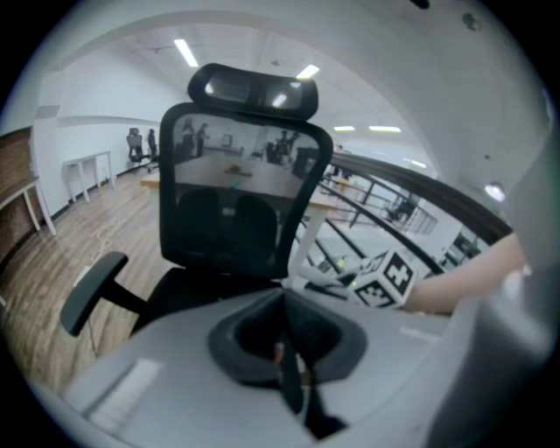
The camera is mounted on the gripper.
From the viewpoint of this photo, pixel 286,119 is 0.307 m away.
Of pixel 168,231 and pixel 326,119, the lower depth value goes to pixel 168,231.
Of pixel 367,236 and pixel 218,213, the camera is farther from pixel 367,236.
The camera is separated from pixel 304,141 by 0.337 m.
Measured from the camera, pixel 357,124 is 3.716 m away.
The distance from pixel 326,119 to pixel 168,231 is 5.951 m.
Taking depth into account, pixel 286,119 and pixel 367,236 are 2.447 m apart.
